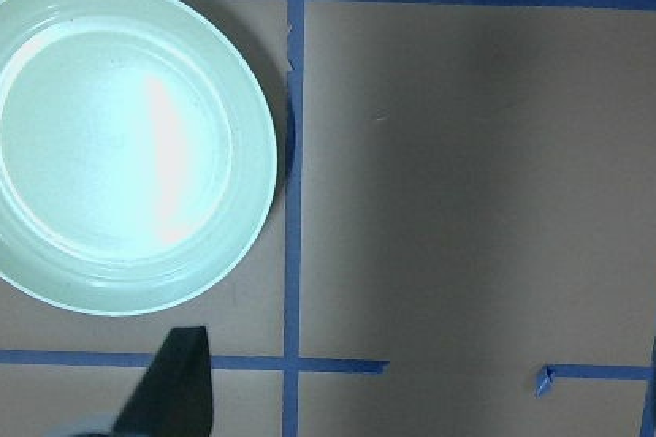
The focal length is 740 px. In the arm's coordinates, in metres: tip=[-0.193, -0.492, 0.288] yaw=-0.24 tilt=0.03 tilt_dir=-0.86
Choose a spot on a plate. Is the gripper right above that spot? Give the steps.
Plate: pixel (102, 140)
Spot straight below the gripper: (395, 125)
Error right in the picture ≈ -0.171 m
Error up in the picture ≈ -0.005 m
Picture right, in the arm's axes = (cos(yaw), sin(yaw)) = (cos(-0.24), sin(-0.24)) = (0.971, -0.238)
Picture up, in the arm's axes = (-sin(yaw), cos(yaw)) = (0.238, 0.971)
Move = error right × picture right + error up × picture up = -0.171 × (0.971, -0.238) + (-0.005) × (0.238, 0.971) = (-0.167, 0.036) m
New position = tip + move = (-0.193, -0.492) + (-0.167, 0.036) = (-0.360, -0.456) m
Distance to move = √((-0.167)² + 0.036²) = 0.171 m
Lined up (within 0.02 m)? 0.171 ≥ 0.02, so no
